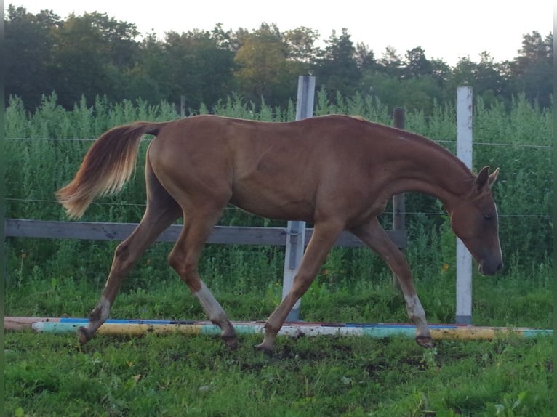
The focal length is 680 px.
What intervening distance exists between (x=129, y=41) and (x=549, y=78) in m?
29.8

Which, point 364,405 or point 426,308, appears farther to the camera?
point 426,308

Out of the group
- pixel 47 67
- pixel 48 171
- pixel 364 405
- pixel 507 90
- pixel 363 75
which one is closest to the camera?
pixel 364 405

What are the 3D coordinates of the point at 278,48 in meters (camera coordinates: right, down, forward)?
(-0.03, -12.10, 50.97)

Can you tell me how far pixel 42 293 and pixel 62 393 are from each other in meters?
3.68

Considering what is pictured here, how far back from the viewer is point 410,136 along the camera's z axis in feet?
19.8

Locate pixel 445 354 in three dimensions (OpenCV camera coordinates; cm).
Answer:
(140, 123, 568)

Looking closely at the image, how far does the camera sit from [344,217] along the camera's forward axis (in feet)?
18.6

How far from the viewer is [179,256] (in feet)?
18.7

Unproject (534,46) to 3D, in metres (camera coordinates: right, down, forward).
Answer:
(14.18, -9.02, 37.47)

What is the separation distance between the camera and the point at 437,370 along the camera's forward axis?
5.11 metres

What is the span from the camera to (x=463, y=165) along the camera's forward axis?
235 inches

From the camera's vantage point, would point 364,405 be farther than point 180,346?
No

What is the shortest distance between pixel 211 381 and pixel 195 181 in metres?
1.72

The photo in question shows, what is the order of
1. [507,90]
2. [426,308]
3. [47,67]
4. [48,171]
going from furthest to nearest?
[507,90] → [47,67] → [48,171] → [426,308]

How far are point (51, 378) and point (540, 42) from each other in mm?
37591

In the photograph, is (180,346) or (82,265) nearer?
(180,346)

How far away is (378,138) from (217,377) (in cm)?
248

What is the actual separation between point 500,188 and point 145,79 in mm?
33546

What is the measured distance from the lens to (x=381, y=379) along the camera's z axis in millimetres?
4973

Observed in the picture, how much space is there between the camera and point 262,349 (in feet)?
18.1

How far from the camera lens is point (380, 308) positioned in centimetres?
753

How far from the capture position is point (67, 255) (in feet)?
28.6
